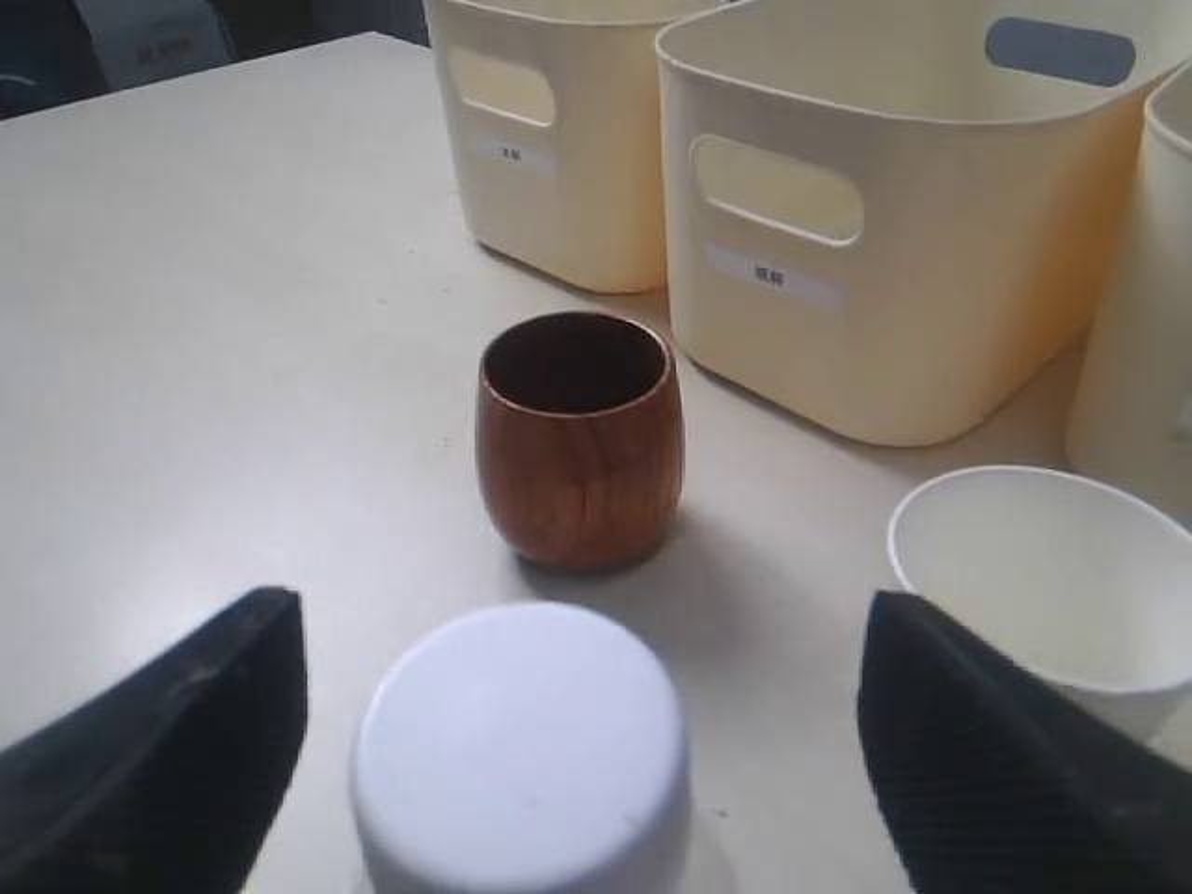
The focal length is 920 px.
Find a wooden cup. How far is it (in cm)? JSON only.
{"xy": [572, 511], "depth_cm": 30.1}
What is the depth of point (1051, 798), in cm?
7.8
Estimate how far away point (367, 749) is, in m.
0.105
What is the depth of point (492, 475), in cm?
31.1
